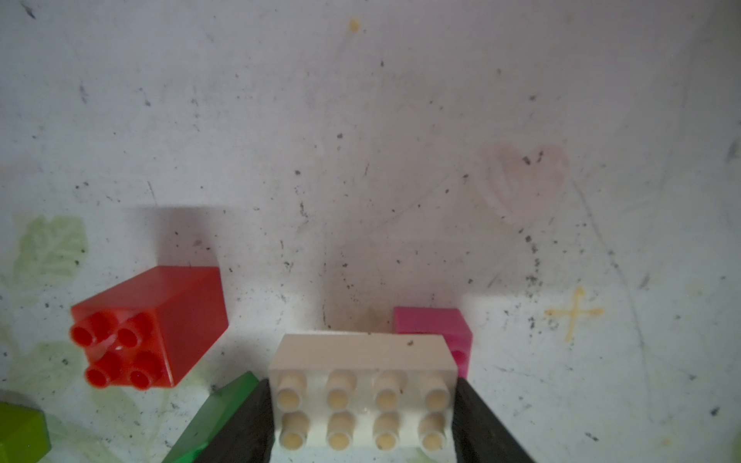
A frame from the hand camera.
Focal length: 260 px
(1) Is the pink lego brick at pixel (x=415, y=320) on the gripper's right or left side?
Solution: right
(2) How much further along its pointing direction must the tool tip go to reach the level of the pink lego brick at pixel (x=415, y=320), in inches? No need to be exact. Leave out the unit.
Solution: 1
